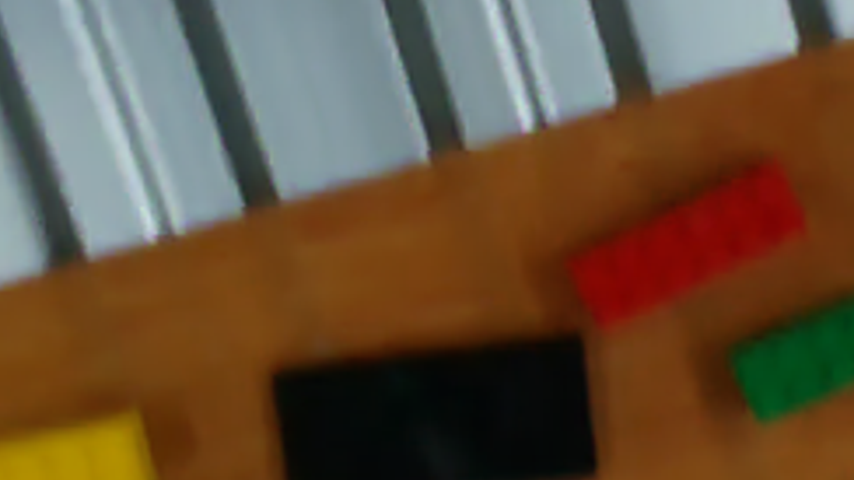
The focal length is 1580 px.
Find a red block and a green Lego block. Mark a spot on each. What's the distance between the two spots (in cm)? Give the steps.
Red block: at (740, 218), depth ≈ 32.0 cm
Green Lego block: at (827, 352), depth ≈ 32.7 cm
Offset across the image ≈ 3.3 cm
Depth offset = 32.7 − 32.0 = 0.7 cm
Straight-line distance = √(offset across the image² + depth offset²) = √(3.3² + 0.7²) = 3.4 cm
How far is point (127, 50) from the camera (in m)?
0.315
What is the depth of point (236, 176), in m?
0.321
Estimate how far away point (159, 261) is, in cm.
32.2
